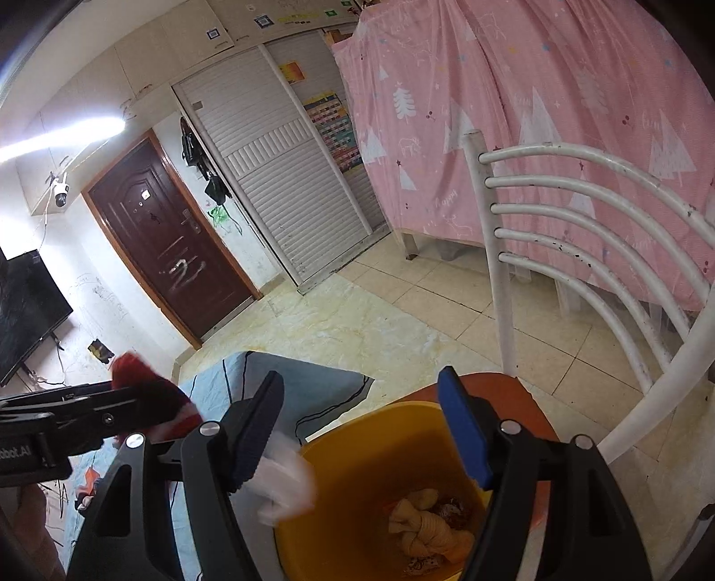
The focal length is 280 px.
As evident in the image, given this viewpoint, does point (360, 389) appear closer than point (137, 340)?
Yes

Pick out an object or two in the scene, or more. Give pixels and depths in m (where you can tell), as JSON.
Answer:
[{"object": "blurred white tissue", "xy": [286, 486]}, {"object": "white metal chair", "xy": [582, 214]}, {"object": "bin", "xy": [357, 469], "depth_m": 0.321}]

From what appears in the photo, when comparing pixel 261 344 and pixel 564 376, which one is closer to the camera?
pixel 564 376

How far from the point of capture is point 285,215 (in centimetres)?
188.9

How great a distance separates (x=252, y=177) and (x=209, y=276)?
1.109 m

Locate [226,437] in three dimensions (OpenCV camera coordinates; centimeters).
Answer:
(-4.1, 4.1, 7.1)

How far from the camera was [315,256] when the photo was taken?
6.930 feet

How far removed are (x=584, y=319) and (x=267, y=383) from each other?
3.941 feet

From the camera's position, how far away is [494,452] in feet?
0.217

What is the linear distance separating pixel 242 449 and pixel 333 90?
2.447 meters

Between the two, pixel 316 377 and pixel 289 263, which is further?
pixel 289 263

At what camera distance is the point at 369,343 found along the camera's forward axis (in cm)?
138.3

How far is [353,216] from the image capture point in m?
2.149

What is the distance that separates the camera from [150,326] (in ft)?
6.881

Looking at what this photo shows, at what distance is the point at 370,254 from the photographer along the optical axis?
84.73 inches

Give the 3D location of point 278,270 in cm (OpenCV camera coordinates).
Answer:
(-71.8, -30.7, 236.3)

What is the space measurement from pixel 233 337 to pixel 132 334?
1002mm

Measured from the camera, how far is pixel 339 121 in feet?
6.070
